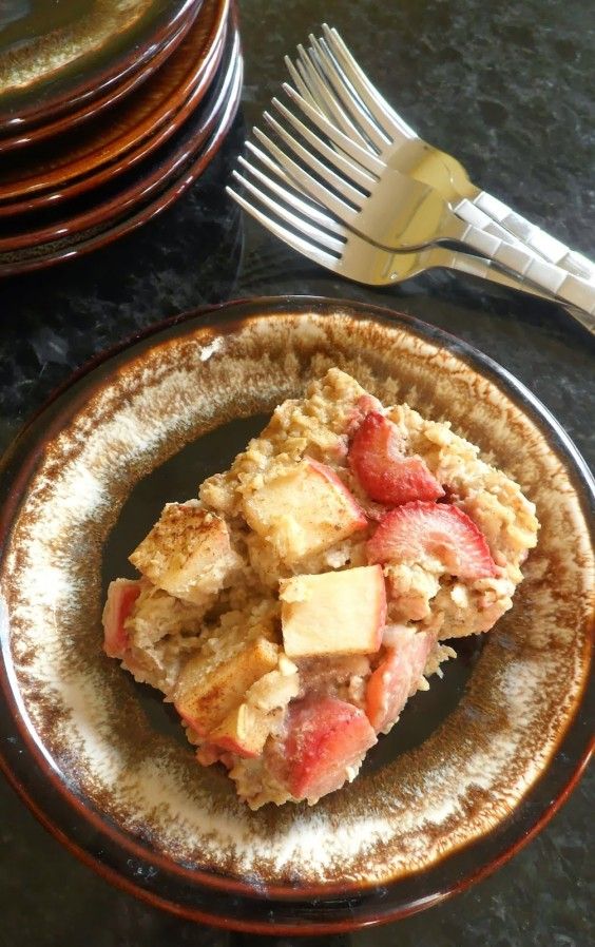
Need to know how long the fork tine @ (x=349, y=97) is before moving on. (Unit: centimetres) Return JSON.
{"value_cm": 4.5}
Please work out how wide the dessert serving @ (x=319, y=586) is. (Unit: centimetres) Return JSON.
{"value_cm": 7.6}
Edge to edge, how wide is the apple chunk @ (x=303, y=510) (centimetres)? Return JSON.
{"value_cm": 2.4}
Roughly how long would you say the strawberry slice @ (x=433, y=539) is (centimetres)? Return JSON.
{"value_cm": 2.9}
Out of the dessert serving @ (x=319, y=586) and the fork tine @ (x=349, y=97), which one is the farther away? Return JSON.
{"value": "fork tine"}
